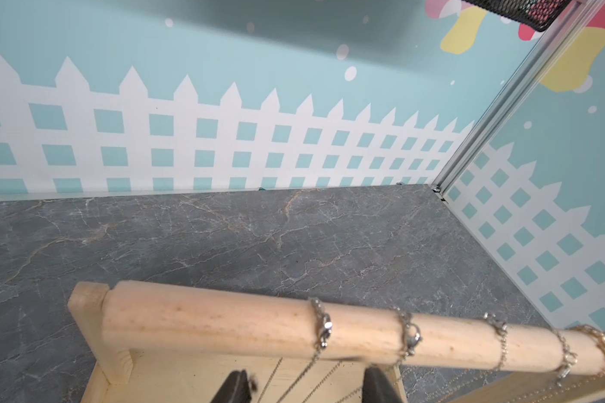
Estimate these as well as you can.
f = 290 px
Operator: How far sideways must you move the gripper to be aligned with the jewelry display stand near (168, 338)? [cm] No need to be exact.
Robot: Left: 4 centimetres
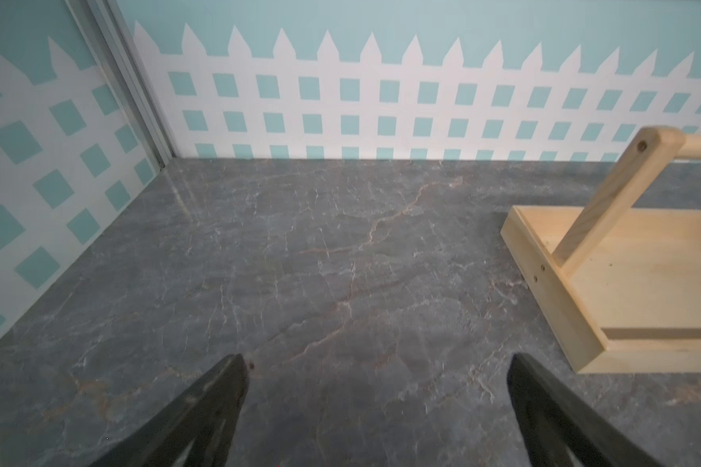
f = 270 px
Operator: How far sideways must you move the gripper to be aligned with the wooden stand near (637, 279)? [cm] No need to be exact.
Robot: Right: 27 centimetres
